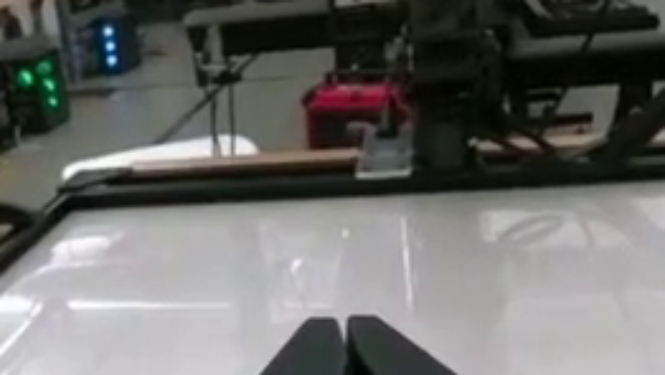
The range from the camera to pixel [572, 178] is 0.738 metres.
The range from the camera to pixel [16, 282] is 0.628 metres.
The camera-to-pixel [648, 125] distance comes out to 0.727 metres.
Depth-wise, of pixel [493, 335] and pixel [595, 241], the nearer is pixel [493, 335].
